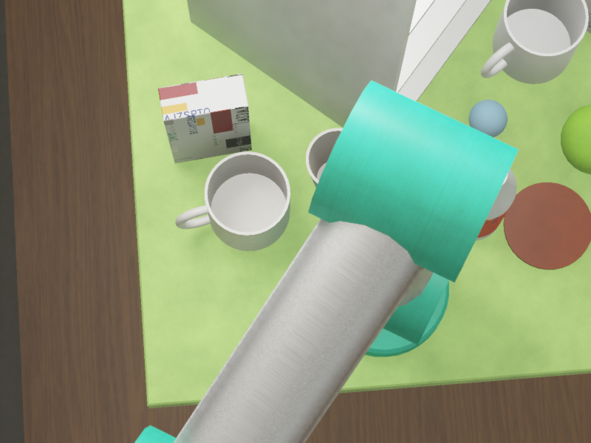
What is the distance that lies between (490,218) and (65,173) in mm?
994

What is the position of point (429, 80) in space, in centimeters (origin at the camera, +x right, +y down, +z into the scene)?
(15.1, -15.8, 185.3)

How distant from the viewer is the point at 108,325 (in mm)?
2483

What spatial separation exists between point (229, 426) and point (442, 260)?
20.6 cm

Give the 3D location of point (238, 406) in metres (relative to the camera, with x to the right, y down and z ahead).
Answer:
(-0.043, 0.138, 1.227)

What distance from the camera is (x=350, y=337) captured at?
3.960ft

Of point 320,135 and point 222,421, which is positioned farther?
point 320,135

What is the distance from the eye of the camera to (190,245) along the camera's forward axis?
182.0cm

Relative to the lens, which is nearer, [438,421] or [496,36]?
[496,36]

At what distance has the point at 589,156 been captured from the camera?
178.1 cm

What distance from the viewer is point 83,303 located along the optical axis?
2.490 m

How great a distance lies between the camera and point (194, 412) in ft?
4.166

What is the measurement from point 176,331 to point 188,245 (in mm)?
97

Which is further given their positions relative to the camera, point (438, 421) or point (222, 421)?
point (438, 421)

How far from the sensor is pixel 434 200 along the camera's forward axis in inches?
45.58

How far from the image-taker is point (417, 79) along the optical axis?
6.082 feet

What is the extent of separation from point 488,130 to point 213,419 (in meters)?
0.685

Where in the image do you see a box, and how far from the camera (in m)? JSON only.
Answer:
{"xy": [206, 118], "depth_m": 1.688}
